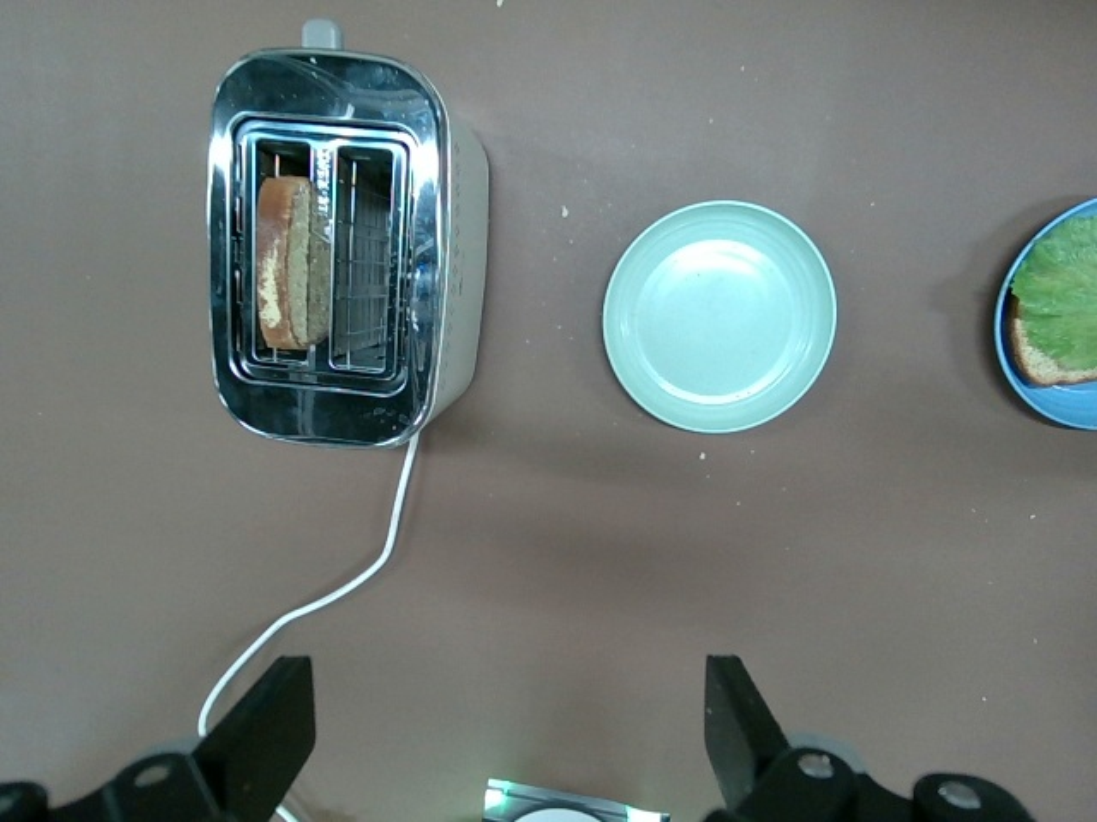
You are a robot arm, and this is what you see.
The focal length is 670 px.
Prompt: Which border of the image, right or left, is farther from the toaster?
Response: right

Prompt: If the robot kept only the left half of the image, would the part of the blue plate at (1065,403) still be visible?
Response: no

